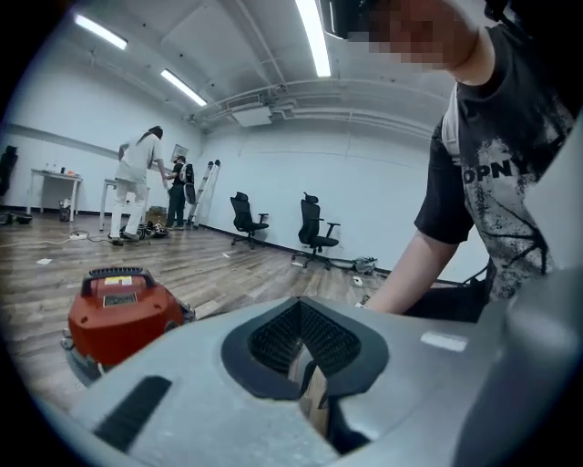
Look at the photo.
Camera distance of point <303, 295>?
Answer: Estimated at 1.14 m.
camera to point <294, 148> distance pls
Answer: 2.75 m, roughly.
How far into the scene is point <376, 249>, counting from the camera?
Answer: The depth is 2.30 m.
